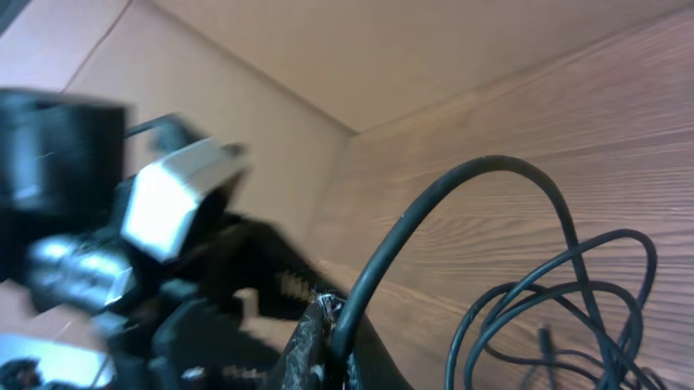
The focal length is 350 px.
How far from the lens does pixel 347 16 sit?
603 mm

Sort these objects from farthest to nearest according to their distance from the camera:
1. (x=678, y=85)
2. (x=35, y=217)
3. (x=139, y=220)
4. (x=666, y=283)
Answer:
1. (x=678, y=85)
2. (x=666, y=283)
3. (x=35, y=217)
4. (x=139, y=220)

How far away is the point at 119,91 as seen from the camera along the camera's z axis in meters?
0.846

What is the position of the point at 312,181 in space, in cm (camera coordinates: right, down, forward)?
(-9.2, -3.5, 103.4)

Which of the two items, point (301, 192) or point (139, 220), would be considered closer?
point (139, 220)

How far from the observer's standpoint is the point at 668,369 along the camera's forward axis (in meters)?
0.268

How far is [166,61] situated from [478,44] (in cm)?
75.2

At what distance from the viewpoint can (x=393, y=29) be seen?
0.587m

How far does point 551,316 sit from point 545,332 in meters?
0.016

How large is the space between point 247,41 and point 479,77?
0.533m

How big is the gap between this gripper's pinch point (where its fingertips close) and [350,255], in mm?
674

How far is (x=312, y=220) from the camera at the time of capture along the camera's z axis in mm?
1026

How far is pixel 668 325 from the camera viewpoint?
27.9 cm

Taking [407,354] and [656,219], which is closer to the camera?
[656,219]

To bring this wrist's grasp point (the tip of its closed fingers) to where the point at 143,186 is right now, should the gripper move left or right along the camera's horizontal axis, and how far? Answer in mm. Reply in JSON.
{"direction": "left", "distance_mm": 80}

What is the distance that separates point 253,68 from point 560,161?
2.603 feet

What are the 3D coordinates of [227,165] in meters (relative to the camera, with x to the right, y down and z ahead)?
(-0.051, -0.012, 0.155)

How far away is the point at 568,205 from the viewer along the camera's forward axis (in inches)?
15.47

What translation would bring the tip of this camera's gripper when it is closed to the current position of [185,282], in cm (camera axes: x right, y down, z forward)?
(-7.7, 0.8, 7.5)

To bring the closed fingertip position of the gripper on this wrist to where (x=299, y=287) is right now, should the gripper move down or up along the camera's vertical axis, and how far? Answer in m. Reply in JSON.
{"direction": "down", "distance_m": 0.022}

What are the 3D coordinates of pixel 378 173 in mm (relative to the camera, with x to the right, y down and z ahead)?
(81, -45, 821)

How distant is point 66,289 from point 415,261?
1.550 feet

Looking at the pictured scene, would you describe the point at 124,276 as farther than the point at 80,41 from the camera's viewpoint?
No

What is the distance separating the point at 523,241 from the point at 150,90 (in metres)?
0.886

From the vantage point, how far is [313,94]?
3.031ft

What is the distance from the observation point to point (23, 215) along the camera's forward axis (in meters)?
0.197

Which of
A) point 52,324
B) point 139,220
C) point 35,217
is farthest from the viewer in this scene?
point 52,324
